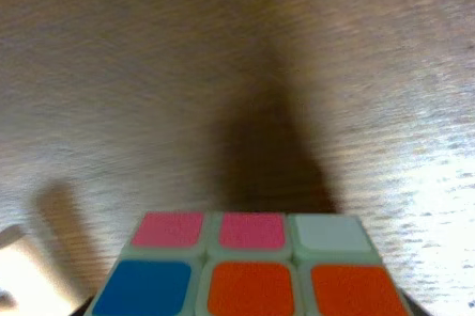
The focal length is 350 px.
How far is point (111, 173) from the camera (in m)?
0.112
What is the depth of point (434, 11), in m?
0.078
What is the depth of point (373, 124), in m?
0.092
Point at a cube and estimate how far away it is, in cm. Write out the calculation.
Position in the image: (249, 296)
Edges: (199, 294), (301, 298)
Apparent size = sqrt((301 - 199)**2 + (298 - 294)**2) = 102 px
Physical size ~ 1.8 cm
Depth = focal length * physical size / apparent size = 350 * 1.8 / 102 = 6.2 cm
